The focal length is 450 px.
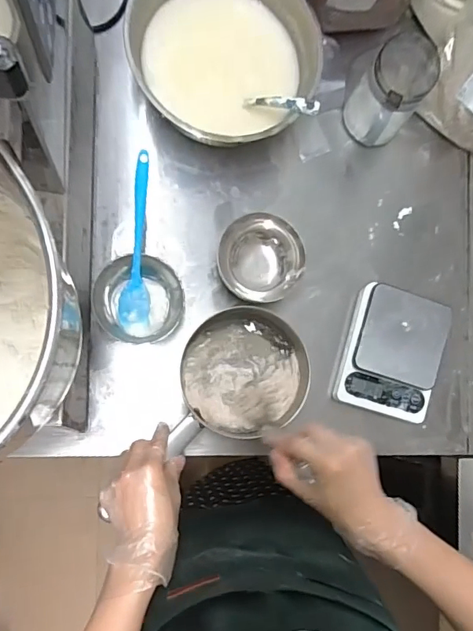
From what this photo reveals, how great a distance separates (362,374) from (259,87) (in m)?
0.401

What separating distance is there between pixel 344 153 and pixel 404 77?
0.113 meters

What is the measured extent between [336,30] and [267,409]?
53.3 cm

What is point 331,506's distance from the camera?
41.1cm

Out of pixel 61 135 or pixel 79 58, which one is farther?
pixel 79 58

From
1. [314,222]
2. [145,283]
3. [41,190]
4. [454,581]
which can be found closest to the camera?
[454,581]

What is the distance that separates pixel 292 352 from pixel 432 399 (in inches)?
8.85

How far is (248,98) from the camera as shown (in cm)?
64.5

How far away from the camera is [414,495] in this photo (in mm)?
797

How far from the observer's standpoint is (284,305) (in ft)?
2.113

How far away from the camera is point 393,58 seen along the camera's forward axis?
635 mm

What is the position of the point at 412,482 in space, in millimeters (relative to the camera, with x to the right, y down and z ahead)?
(324, 314, 803)

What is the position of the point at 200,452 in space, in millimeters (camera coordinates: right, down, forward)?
(-51, 192, 598)

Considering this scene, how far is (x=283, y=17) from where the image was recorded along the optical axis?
0.648m

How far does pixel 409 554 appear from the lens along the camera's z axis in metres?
0.390

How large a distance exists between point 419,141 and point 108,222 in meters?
0.470

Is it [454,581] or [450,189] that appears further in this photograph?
[450,189]

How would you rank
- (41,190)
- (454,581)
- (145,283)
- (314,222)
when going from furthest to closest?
(314,222), (145,283), (41,190), (454,581)

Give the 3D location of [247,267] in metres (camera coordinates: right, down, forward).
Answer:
(0.014, -0.059, 0.650)

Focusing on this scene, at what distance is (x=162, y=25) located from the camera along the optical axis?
63.2cm

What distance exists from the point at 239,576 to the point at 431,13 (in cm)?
78.5

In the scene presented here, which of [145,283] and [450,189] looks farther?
[450,189]

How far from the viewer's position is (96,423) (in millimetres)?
578
